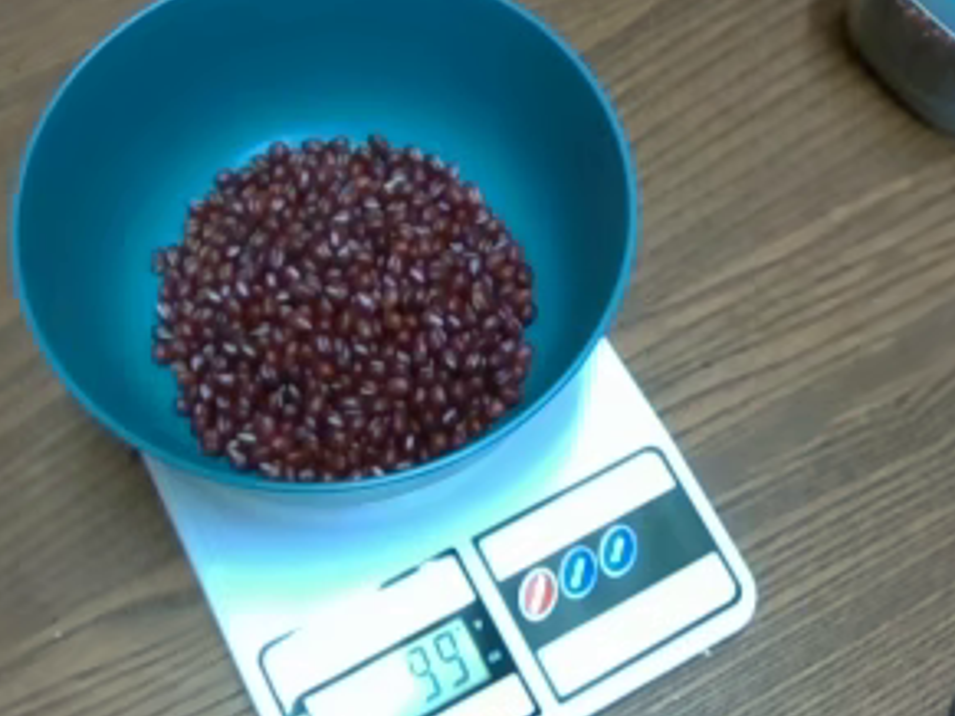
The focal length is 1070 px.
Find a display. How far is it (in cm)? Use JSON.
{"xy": [421, 674], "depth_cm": 32.0}
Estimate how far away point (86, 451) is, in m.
0.367
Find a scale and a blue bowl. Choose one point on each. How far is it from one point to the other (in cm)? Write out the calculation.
Scale: pixel (451, 612), depth ~ 32.6 cm
Blue bowl: pixel (313, 47), depth ~ 34.6 cm
Offset across the image ~ 18.4 cm
Depth offset = 34.6 - 32.6 = 2.0 cm
Total distance = sqrt(offset across the image**2 + depth offset**2) = sqrt(18.4**2 + 2.0**2) = 18.5 cm
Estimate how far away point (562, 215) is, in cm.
33.6
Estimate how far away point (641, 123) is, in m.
0.426
